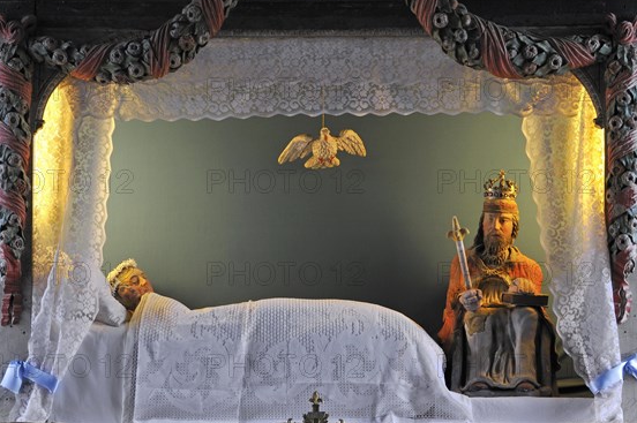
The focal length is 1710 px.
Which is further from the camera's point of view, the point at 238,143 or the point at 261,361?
the point at 238,143

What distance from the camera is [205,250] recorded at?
1083 centimetres

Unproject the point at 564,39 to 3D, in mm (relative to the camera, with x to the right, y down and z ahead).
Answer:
(1290, -900, 8961)

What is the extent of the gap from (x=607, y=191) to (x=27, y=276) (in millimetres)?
3104

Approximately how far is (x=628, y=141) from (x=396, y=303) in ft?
7.61

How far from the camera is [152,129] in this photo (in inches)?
427

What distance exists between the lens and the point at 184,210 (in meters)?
10.9

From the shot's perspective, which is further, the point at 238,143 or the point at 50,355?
the point at 238,143

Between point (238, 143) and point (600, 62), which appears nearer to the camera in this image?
point (600, 62)

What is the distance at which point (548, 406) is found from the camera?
906 centimetres

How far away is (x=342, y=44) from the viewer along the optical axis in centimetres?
920

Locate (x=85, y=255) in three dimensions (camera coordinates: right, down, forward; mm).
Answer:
(-1234, 233, 9079)

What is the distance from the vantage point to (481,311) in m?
9.51

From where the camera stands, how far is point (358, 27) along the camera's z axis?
9.20m

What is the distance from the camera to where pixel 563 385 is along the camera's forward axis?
955cm

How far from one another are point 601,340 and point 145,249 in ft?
10.5

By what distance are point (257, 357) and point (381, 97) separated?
5.08ft

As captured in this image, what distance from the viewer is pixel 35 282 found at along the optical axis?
357 inches

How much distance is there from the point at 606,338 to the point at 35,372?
9.76 ft

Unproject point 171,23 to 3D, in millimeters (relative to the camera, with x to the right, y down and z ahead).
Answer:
(-751, -960, 8736)

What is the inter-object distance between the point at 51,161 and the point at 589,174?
288 cm
